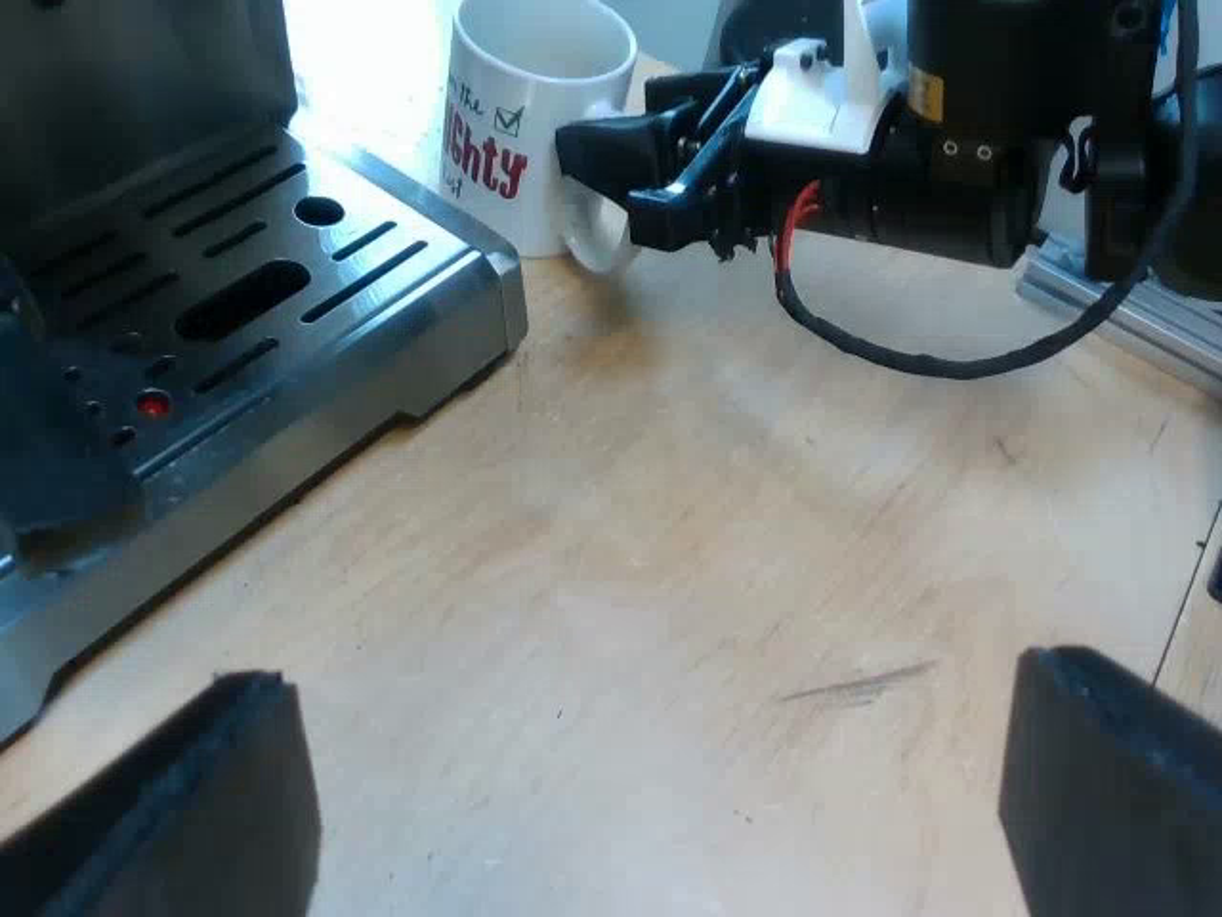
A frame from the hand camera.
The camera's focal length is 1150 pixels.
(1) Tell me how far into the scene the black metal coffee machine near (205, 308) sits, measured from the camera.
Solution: 41.2 cm.
